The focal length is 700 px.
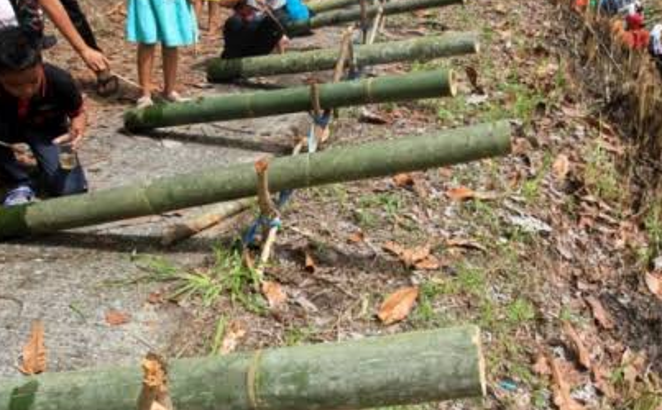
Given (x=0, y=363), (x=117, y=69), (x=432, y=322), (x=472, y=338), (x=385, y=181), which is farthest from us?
(x=117, y=69)

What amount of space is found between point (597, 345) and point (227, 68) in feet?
12.6

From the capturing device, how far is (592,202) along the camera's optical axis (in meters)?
4.93

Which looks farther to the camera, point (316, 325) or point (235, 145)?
point (235, 145)

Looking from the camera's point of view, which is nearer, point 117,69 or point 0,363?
point 0,363

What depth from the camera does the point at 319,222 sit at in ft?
13.4

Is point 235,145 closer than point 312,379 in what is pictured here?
No

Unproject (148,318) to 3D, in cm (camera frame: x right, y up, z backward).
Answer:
(-82, -51, -318)

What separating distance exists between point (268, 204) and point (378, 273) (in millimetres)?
730

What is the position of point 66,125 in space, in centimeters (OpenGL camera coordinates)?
(-151, 46, -404)

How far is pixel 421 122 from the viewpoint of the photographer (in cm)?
555

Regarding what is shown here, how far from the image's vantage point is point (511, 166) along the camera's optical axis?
502cm

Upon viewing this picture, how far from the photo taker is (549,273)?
408 cm

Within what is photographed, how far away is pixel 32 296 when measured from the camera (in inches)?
129

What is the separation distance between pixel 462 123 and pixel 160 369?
4061mm

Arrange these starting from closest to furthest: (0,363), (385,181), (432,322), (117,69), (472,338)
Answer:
(472,338)
(0,363)
(432,322)
(385,181)
(117,69)

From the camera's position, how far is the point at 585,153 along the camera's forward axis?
5.52 meters

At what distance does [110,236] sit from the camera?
3.80m

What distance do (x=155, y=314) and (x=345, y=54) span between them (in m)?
3.05

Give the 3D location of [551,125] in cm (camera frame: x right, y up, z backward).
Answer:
(185, 67, -579)

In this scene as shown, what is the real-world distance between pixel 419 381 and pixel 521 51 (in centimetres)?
586

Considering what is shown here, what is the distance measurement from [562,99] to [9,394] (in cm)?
531

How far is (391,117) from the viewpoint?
560 cm
